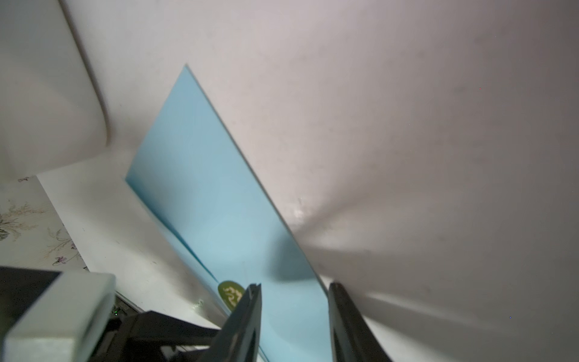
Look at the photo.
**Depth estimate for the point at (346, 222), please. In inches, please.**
3.2 inches

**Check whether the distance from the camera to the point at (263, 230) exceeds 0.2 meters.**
no

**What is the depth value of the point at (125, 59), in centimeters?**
11.9 centimeters

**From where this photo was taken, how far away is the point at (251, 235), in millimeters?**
115 millimeters

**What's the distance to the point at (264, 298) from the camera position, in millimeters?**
131 millimeters

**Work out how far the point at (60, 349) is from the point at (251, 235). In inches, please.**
3.3 inches

